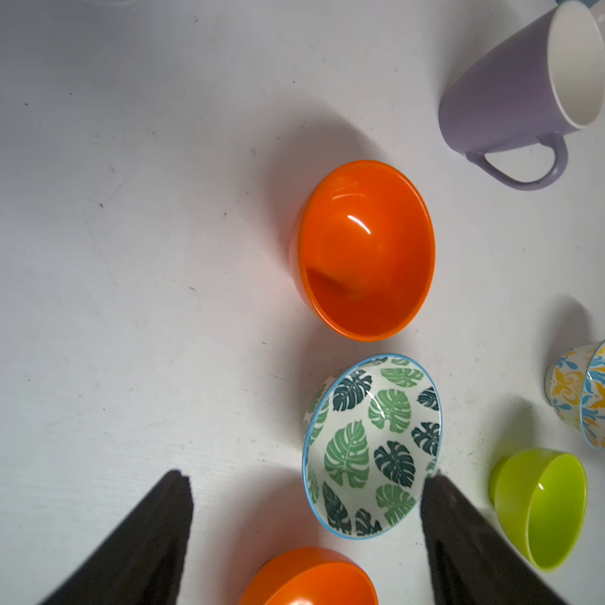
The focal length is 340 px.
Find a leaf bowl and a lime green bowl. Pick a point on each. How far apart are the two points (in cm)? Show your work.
Leaf bowl: at (374, 414), depth ≈ 28.5 cm
Lime green bowl: at (539, 482), depth ≈ 32.4 cm
Difference across the image ≈ 18.0 cm
Depth difference = 32.4 − 28.5 = 3.9 cm
Total distance = √(difference across the image² + depth difference²) = √(18.0² + 3.9²) = 18.4 cm
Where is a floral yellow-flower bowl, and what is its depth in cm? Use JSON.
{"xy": [579, 374], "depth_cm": 37.1}
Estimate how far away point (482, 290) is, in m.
0.363
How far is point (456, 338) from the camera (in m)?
0.347
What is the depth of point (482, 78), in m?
0.275
